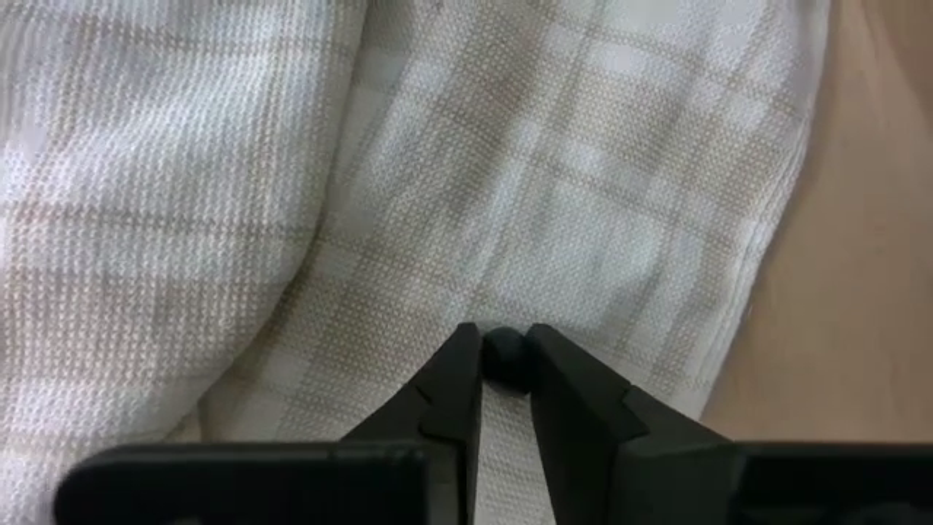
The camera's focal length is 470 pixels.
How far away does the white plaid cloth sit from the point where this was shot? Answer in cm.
9.1
